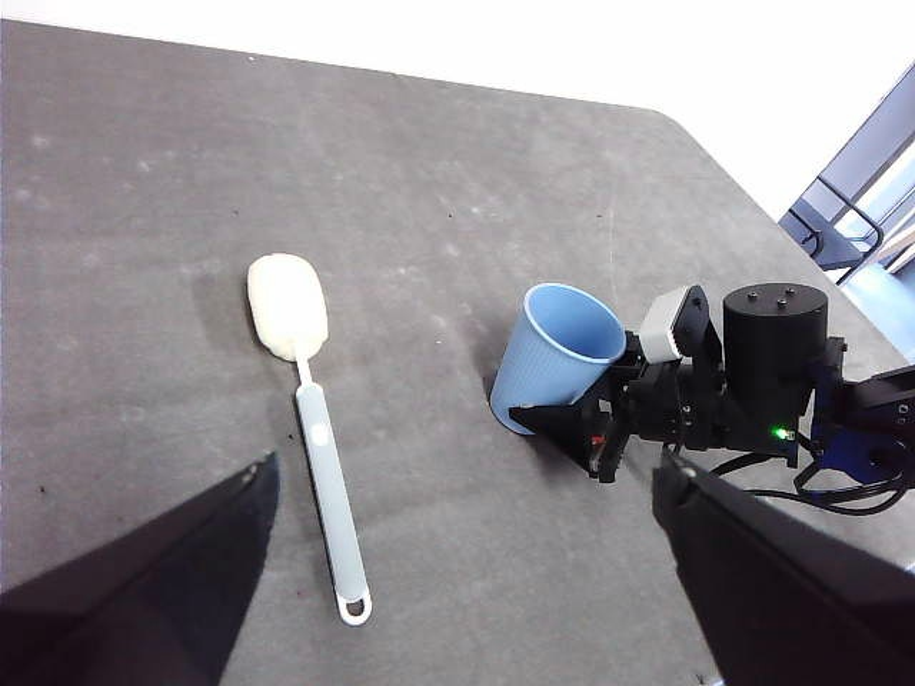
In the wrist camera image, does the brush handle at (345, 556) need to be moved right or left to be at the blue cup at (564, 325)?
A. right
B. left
A
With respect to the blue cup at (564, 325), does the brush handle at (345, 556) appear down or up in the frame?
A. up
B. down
B
